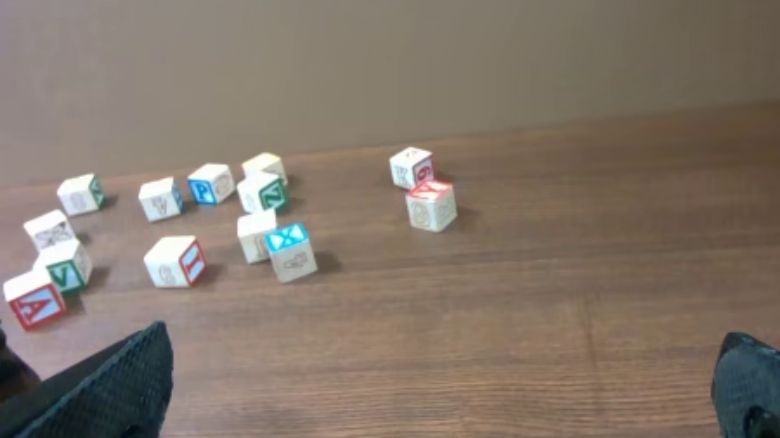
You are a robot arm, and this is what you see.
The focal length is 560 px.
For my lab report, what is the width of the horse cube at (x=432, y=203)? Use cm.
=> 3.9 cm
